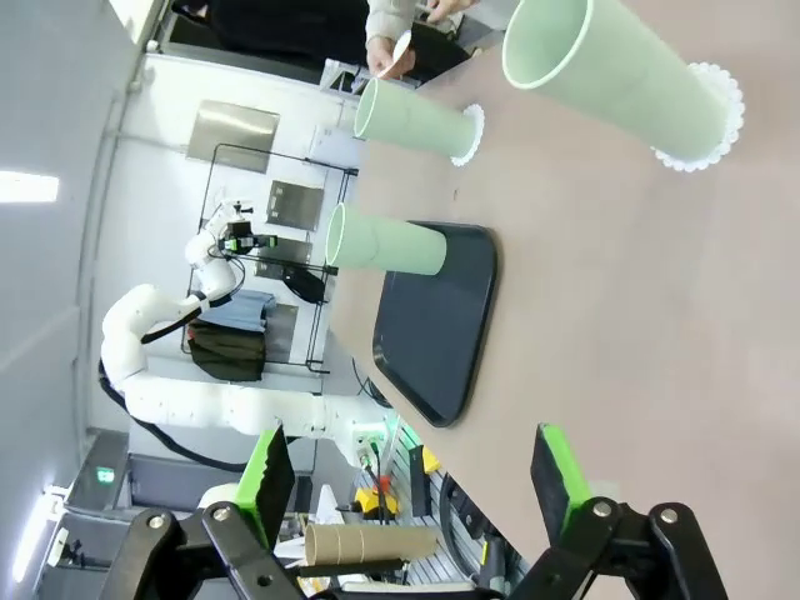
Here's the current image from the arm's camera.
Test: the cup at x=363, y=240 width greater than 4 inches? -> No
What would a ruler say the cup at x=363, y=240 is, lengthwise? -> 6.8 inches
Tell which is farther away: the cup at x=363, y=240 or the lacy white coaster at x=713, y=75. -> The cup
